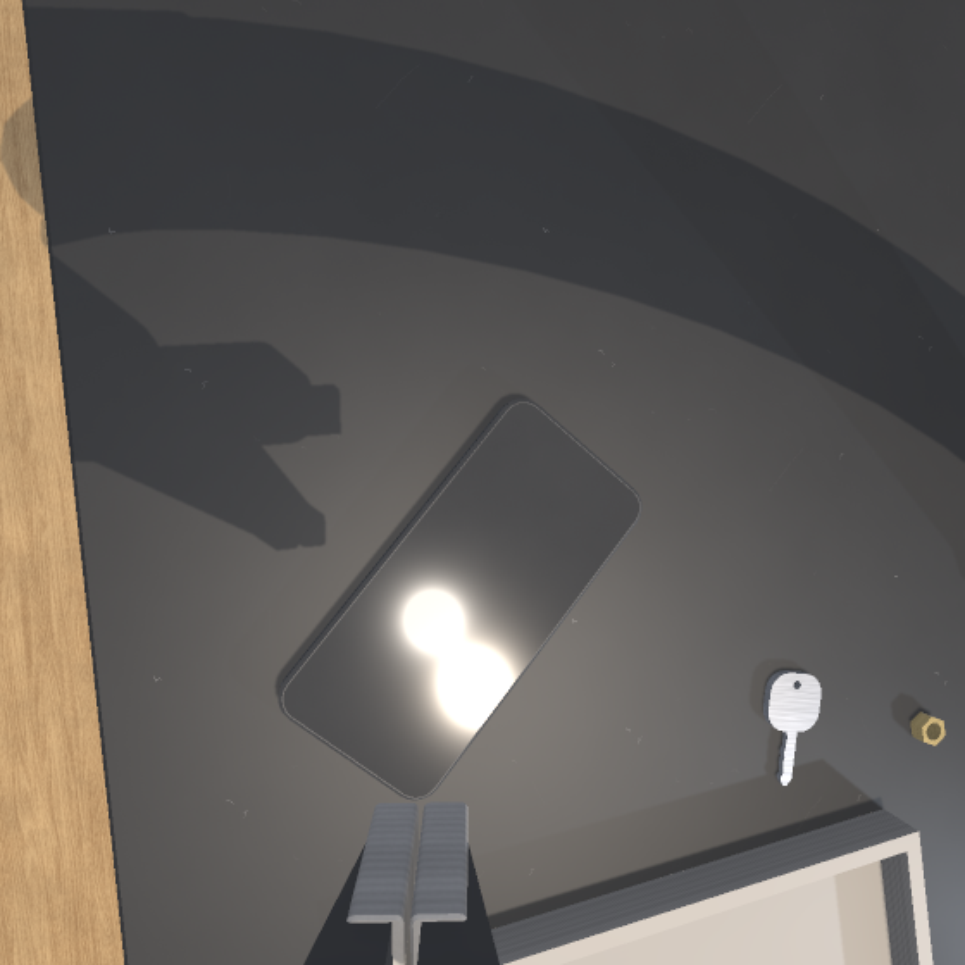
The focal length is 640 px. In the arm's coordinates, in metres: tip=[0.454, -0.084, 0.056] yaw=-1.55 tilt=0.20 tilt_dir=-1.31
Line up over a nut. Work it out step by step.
Nut: at (929, 733)
Where the gripper would land: (384, 659)
Offset right in the image ≈ 0.267 m
Offset up in the image ≈ -0.058 m
Image right, in the arm's axes = (cos(yaw), sin(yaw)) = (cos(-1.55), sin(-1.55)) = (0.021, -1.000)
Image up, in the arm's axes = (-sin(yaw), cos(yaw)) = (1.000, 0.021)
Move = offset right × image right + offset up × image up = 0.267 × (0.021, -1.000) + (-0.058) × (1.000, 0.021) = (-0.052, -0.268) m
Target = tip + move = (0.454, -0.084) + (-0.052, -0.268) = (0.402, -0.352) m
Distance to move = √((-0.052)² + (-0.268)²) = 0.273 m
Lined up already (within 0.02 m)? 0.273 ≥ 0.02, so no
